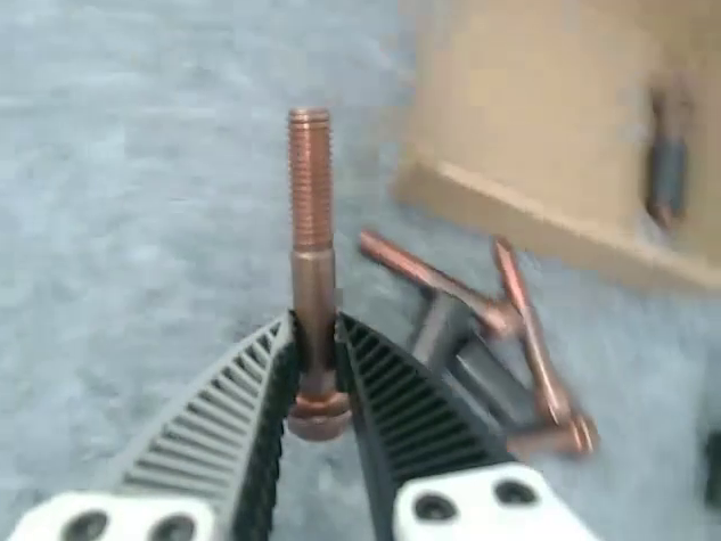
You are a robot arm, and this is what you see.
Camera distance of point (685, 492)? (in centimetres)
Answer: 21.7cm
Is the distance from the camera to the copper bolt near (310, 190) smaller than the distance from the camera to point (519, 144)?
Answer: yes
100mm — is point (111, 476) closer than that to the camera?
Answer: yes
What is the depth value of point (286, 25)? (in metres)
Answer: 0.201m
